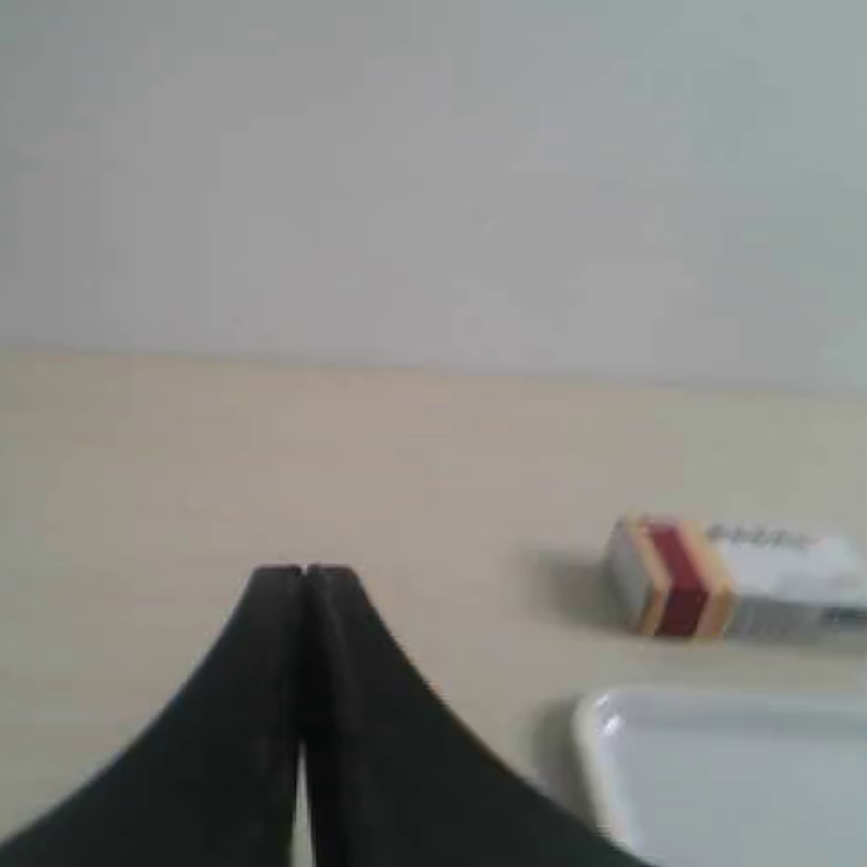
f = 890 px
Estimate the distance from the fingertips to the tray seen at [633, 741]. 322 millimeters
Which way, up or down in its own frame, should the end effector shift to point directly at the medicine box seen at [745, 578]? Down
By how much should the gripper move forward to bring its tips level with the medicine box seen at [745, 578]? 282 millimeters
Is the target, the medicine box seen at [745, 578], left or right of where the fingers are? Right
